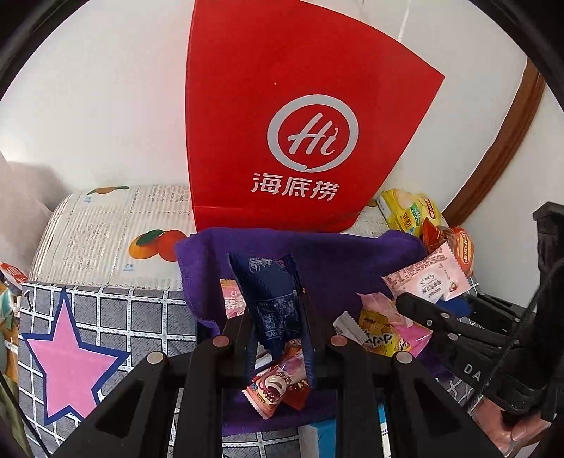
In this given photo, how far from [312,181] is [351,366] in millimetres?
195

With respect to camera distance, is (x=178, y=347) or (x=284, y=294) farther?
(x=178, y=347)

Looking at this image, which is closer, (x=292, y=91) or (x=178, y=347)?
(x=292, y=91)

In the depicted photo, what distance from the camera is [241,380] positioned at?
0.063 meters

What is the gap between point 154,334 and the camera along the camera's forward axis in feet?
0.603

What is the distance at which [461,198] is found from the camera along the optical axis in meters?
0.467

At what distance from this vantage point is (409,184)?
419 millimetres

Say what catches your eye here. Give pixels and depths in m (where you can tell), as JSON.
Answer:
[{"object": "purple cloth box", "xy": [317, 253], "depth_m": 0.270}, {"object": "dark blue packet", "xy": [271, 299], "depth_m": 0.109}, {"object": "pink star", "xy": [70, 359]}, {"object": "red bag", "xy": [282, 106], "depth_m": 0.147}]

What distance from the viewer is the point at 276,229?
0.916 ft

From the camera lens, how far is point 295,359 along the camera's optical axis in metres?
0.163

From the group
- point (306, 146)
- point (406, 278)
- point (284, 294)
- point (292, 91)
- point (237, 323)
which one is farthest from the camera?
point (306, 146)

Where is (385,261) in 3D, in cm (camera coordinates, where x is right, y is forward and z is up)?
(16.3, 29.9, -2.5)

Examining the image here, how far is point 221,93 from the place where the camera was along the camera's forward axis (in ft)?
0.431

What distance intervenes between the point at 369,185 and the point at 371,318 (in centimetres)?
15.3

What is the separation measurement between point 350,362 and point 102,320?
0.816 feet

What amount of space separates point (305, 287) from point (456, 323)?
0.179m

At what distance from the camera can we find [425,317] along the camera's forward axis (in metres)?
0.123

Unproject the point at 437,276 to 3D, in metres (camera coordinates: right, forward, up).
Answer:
(0.132, 0.143, -0.027)
